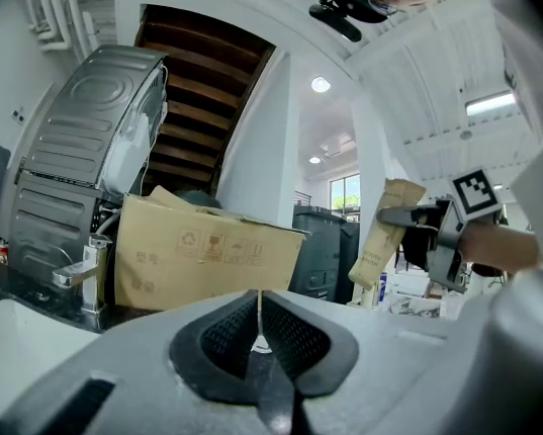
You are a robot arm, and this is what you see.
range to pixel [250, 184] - 113.8 cm
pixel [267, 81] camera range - 131.1 cm
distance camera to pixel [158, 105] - 70.7 cm
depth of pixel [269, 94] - 117.2 cm
